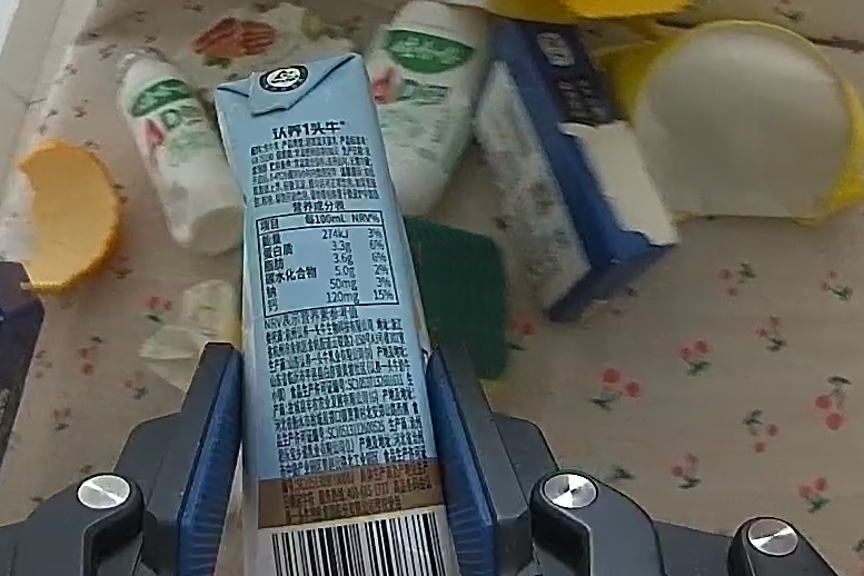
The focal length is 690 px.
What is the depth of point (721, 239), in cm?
22.8
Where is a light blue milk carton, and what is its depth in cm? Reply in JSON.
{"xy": [347, 528], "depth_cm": 9.0}
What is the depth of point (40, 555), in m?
0.062
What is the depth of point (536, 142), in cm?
21.6
